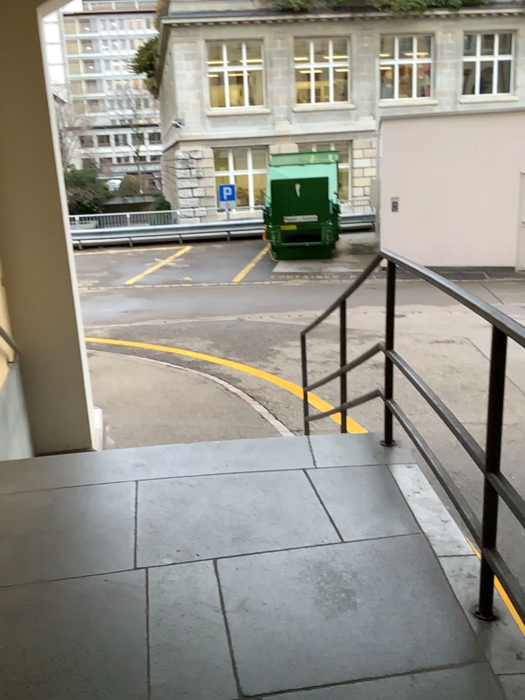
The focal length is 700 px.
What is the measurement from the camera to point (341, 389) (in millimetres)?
3771

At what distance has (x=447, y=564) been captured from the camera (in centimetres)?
242

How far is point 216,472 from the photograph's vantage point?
3.21m

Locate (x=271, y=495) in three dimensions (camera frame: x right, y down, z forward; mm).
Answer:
(41, 619, 2992)

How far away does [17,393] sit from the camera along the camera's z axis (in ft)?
13.9

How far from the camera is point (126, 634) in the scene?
83.9 inches

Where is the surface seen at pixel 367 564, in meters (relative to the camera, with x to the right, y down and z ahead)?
(0.37, 0.75, 2.46)

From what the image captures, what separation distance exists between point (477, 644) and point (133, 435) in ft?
7.65

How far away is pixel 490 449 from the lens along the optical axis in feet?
6.53

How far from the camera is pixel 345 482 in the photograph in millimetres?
3095

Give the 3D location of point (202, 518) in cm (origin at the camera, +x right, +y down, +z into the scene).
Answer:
(-24, 68, 281)

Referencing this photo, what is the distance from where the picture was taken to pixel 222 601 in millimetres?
2276

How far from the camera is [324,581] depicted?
2.37 meters

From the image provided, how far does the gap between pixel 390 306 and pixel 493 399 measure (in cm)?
125

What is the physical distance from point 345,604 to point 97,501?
124 cm
